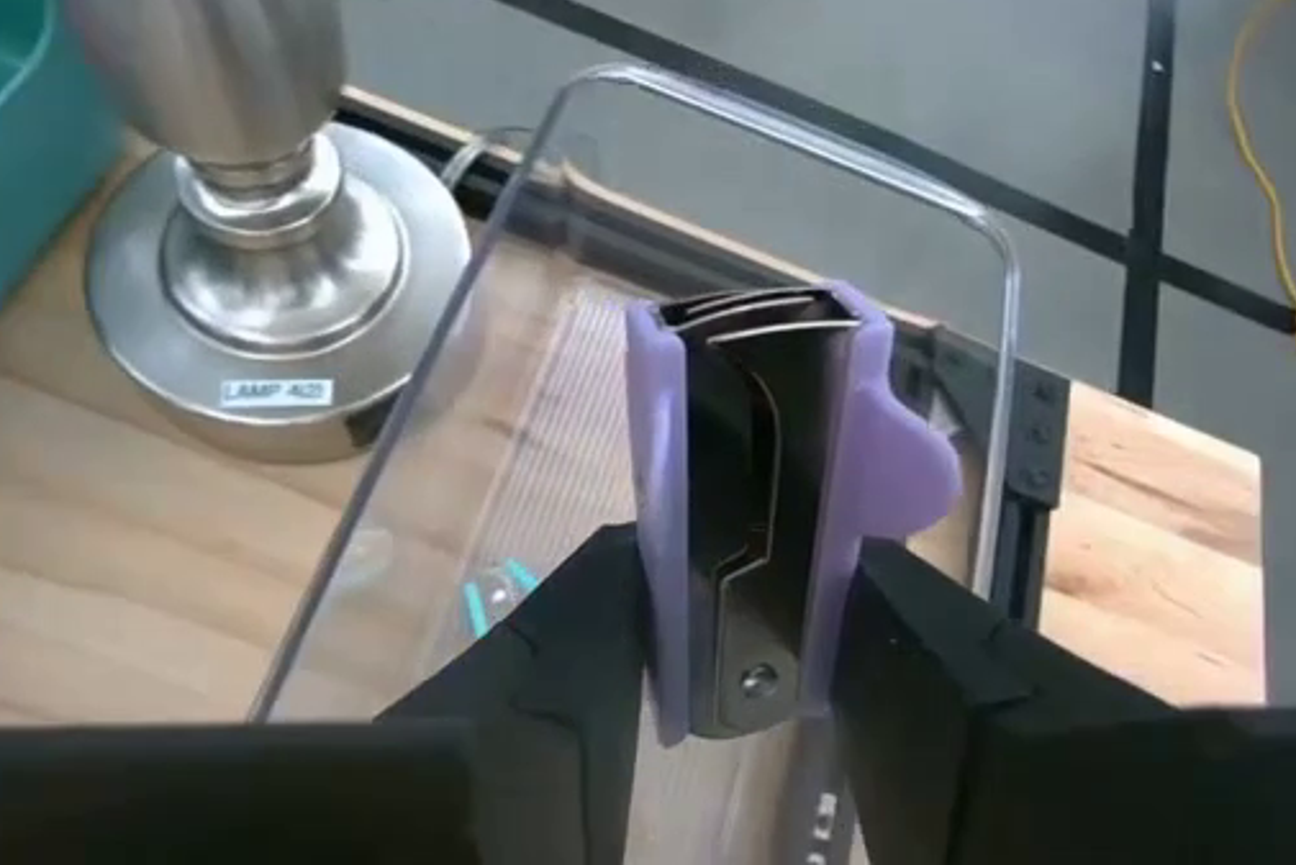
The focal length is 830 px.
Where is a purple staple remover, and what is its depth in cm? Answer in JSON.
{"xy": [789, 463], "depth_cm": 8.0}
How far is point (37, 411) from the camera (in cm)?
28.2
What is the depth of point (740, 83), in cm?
154.5
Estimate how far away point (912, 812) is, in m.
0.073
